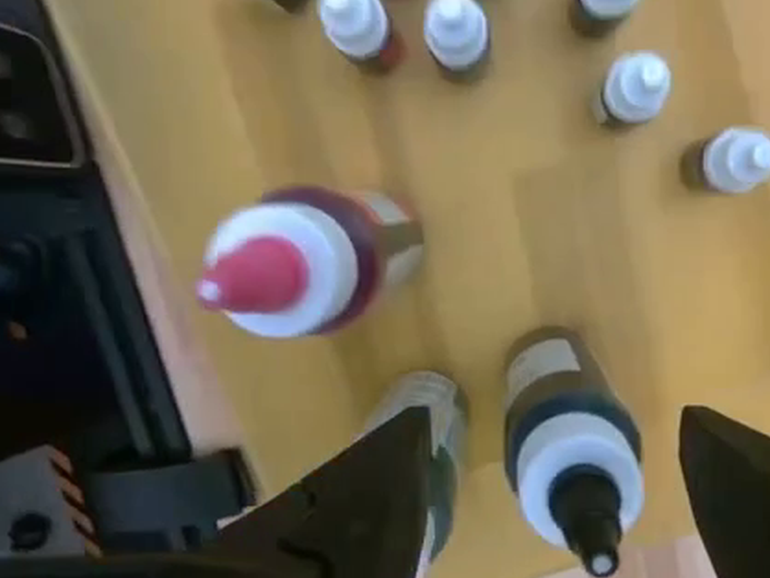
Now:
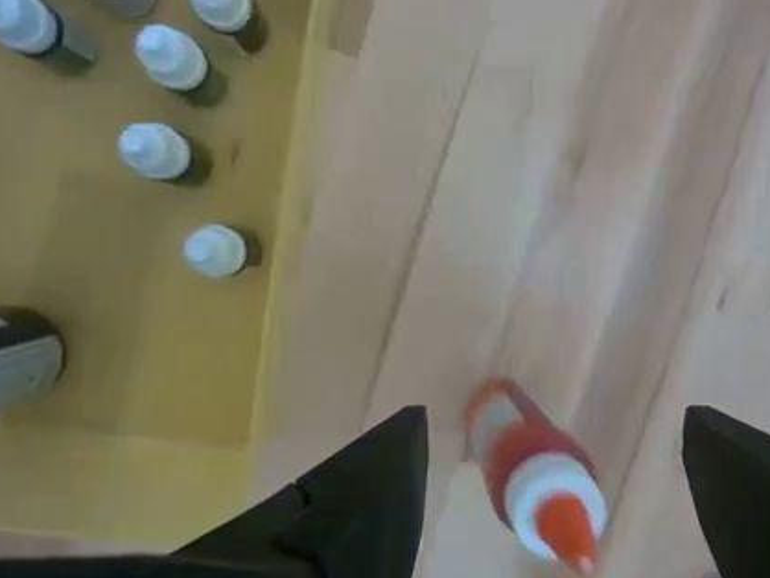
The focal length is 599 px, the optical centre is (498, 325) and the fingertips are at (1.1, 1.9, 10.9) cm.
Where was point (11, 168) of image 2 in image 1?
[468, 201]
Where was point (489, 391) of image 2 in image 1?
out of view
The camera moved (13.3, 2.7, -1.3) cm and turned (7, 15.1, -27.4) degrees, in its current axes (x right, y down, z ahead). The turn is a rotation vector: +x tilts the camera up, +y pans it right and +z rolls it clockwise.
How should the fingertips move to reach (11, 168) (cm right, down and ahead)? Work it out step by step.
Same point in image 1: (468, 201)
Lens distortion: small
With the camera's turn undone = (468, 201) rotated by (-7, -15.1, 27.4) degrees = (358, 233)
Disparity in x = 358 - 11 = 347 px
Pixels from centre = 358 - 498 = -140 px
Depth = (focal length * move right - pixels from centre * move ahead) / disparity = (599 * 13.3 - (-140) * (-1.3)) / 347 = (7966.7 - 182) / 347 = 7784.7 / 347 = 22.4 cm
Right of the camera ≈ -18.5 cm
Down from the camera ≈ -5.9 cm
Offset = (right, down, depth) - fingertips = (-18.5, -5.9, 22.4) - (1.1, 1.9, 10.9) = (-19.6, -7.8, 11.5) cm
Is that point where the fingertips would close? no
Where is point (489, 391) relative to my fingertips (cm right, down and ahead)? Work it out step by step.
Same point in image 1: out of view, so can't triangulate
Depth ≈ 25.5 cm
Right of the camera = (x - centre x) * depth / focal length = (489 - 498) * 25.5 / 599 = -0.4 cm
Down from the camera = (y - centre y) * depth / focal length = (391 - 325) * 25.5 / 599 = 2.8 cm
Offset = (right, down, depth) - fingertips = (-0.4, 2.8, 25.5) - (1.1, 1.9, 10.9) = (-1.5, 0.9, 14.6) cm
Is that point where the fingertips would close? no
